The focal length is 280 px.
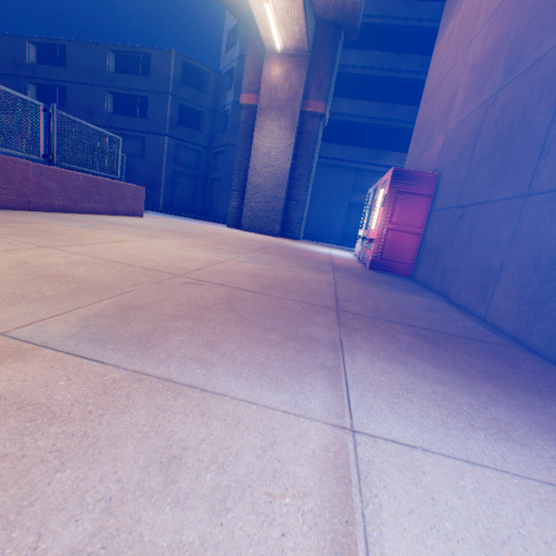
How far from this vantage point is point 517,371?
180 cm

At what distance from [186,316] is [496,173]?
384 centimetres

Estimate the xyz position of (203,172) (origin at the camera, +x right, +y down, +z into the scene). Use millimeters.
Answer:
(-6538, -9290, 24469)

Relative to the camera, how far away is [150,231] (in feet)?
18.7

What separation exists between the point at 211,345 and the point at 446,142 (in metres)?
5.86

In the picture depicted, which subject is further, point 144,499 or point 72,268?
point 72,268

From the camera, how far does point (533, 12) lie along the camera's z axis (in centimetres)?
322

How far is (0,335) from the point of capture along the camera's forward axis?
120 centimetres

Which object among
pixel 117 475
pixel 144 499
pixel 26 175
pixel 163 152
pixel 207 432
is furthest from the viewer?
pixel 163 152

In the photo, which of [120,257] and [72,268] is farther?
[120,257]

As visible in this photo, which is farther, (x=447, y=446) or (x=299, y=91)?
(x=299, y=91)

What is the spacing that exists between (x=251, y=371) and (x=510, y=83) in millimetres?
4613

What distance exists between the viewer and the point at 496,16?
417 centimetres

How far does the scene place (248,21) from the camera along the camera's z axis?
10.0 metres

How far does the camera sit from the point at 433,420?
3.73 ft

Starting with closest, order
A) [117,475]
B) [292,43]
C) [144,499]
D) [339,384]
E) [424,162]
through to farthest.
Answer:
1. [144,499]
2. [117,475]
3. [339,384]
4. [424,162]
5. [292,43]

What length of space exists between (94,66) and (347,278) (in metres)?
29.2

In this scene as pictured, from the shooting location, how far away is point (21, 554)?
521mm

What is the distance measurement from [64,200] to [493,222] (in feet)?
25.7

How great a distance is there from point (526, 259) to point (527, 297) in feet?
1.22

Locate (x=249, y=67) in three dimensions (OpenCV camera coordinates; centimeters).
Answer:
(-102, -763, 1007)

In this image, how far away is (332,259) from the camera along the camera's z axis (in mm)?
6469

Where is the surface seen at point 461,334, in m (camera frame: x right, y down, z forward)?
(1.57, 0.49, 2.38)
